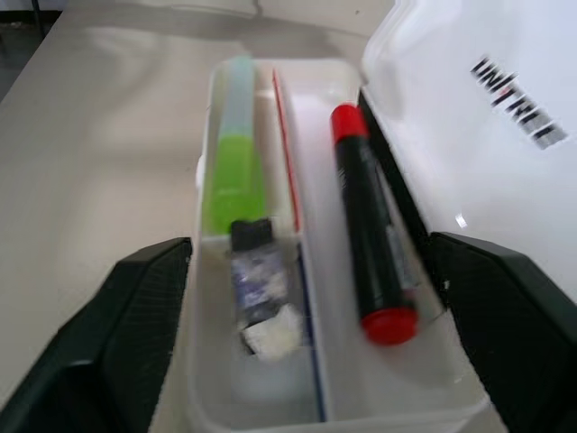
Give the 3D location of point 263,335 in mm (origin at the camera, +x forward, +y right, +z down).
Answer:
(97, -5, 33)

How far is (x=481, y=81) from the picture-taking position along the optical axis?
13.2 centimetres

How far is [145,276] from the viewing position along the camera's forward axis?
7.0cm

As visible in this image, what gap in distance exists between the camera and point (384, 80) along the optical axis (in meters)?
0.184

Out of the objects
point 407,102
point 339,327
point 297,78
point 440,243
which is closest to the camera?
point 440,243

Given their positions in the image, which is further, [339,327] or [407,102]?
[407,102]

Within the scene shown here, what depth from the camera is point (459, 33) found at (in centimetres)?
14.7

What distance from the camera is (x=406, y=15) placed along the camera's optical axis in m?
0.181

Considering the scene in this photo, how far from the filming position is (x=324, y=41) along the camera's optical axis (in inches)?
11.10

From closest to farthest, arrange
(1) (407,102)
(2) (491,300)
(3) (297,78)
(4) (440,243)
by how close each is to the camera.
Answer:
(2) (491,300)
(4) (440,243)
(1) (407,102)
(3) (297,78)

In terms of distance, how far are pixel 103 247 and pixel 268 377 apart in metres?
0.084

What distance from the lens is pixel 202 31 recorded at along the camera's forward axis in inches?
11.16

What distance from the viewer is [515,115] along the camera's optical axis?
0.383 ft

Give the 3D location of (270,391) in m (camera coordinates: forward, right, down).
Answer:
(0.109, -0.003, 0.054)

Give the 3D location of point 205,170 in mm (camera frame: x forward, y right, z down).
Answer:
(149, -32, -19)

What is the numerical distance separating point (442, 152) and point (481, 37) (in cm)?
4.6

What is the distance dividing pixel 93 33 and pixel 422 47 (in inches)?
9.68

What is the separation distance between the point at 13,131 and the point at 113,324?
0.186 metres

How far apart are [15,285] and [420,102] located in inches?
7.12

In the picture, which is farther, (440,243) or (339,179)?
(339,179)

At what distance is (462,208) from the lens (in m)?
0.128

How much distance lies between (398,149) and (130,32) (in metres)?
0.238

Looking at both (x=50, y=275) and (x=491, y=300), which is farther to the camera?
(x=50, y=275)
